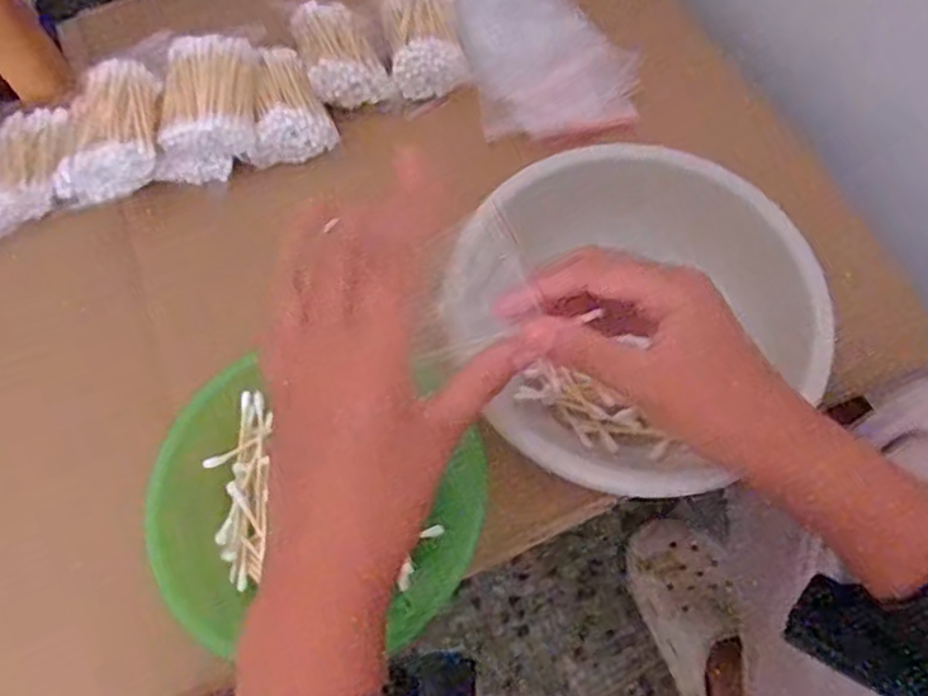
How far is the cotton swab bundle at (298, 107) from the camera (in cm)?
51.0
